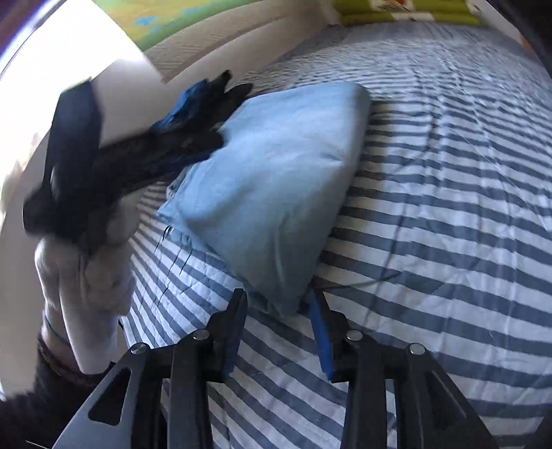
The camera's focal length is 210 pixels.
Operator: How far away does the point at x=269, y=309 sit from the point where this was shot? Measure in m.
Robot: 0.138 m
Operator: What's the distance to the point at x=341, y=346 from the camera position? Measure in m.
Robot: 0.071 m
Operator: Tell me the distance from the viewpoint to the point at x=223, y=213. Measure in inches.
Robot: 6.9 in
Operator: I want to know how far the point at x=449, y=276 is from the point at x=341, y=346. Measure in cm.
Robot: 7.5 cm
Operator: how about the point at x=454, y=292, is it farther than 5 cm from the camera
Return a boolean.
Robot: true
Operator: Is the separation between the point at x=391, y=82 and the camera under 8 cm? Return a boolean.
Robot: false
